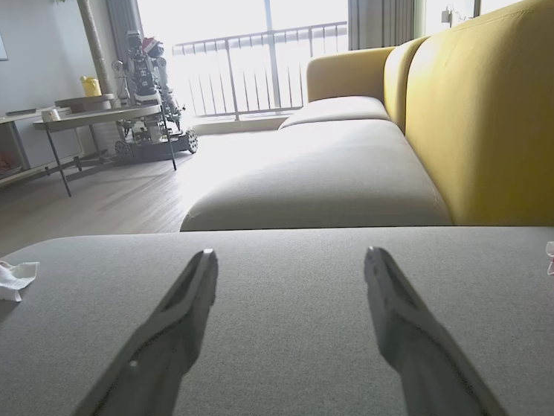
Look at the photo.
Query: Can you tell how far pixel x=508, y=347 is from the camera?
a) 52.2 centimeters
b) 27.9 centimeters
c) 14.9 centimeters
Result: b
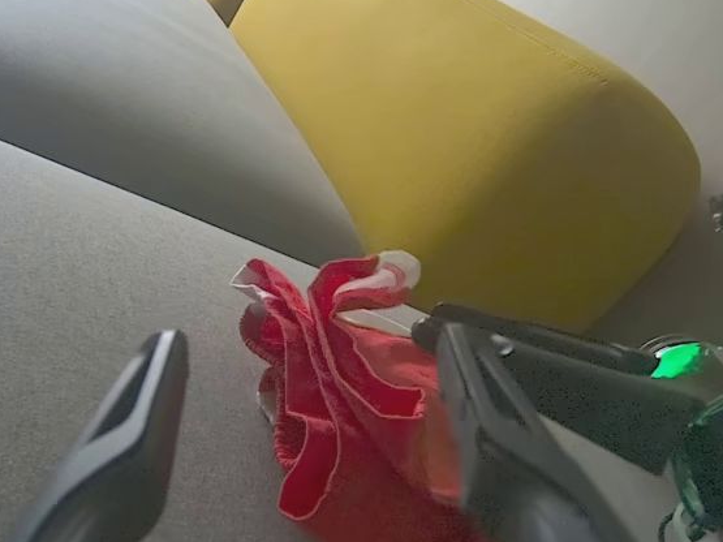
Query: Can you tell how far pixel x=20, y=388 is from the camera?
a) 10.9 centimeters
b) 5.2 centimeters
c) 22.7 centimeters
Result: c
